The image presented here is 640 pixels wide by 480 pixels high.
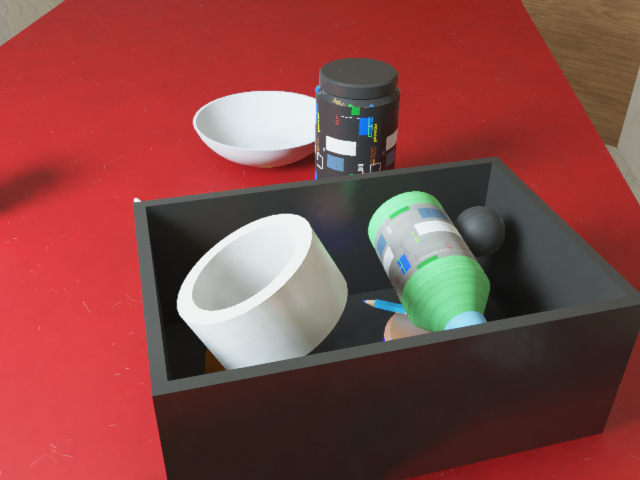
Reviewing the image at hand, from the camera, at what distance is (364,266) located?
59.9 cm

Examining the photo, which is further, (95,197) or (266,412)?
(95,197)

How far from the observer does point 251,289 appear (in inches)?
18.99

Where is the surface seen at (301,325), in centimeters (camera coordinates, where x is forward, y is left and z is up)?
(40.5, 1.1, -5.0)

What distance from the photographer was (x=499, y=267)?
1.930ft

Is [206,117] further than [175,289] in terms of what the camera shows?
Yes

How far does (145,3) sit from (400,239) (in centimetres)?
107.3

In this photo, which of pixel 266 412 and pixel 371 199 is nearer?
pixel 266 412

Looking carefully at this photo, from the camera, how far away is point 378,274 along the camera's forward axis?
23.96 inches

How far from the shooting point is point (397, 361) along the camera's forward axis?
392 millimetres

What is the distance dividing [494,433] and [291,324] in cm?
16.3

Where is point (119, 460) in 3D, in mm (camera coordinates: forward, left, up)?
(468, 136, -149)

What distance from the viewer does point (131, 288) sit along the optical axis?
2.043 feet

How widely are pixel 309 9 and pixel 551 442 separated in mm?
1072

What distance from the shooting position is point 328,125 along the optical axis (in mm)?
665

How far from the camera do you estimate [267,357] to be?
409mm

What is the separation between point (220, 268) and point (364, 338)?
157 mm
